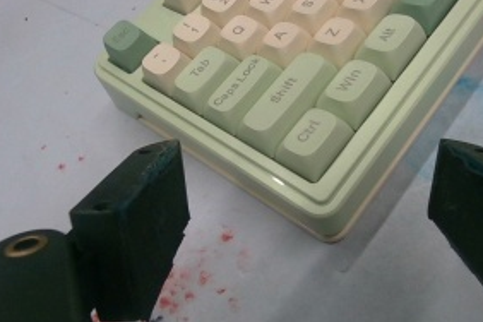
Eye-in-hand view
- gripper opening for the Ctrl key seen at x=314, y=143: 2 cm.
